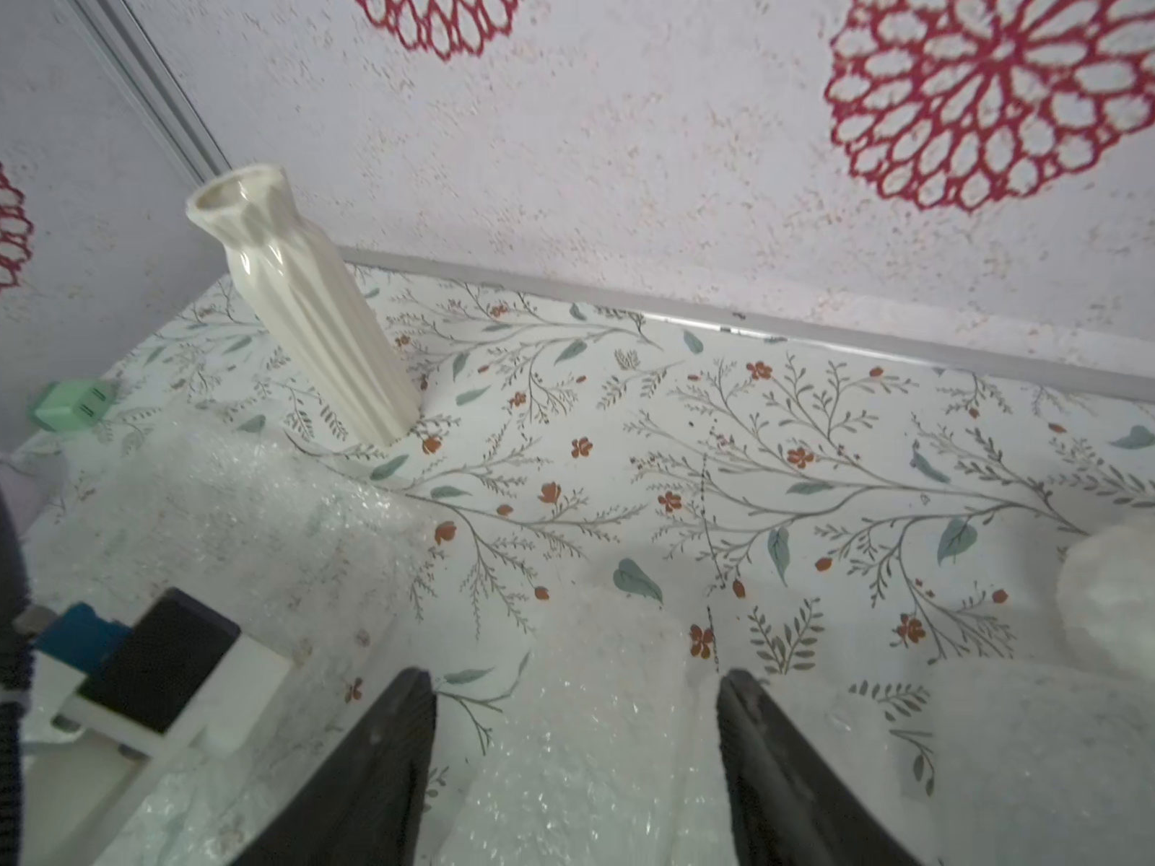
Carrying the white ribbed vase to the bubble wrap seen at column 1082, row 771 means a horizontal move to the right in the frame.
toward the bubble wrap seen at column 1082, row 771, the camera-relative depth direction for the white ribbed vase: closer
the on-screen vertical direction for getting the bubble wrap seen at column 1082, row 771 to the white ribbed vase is up
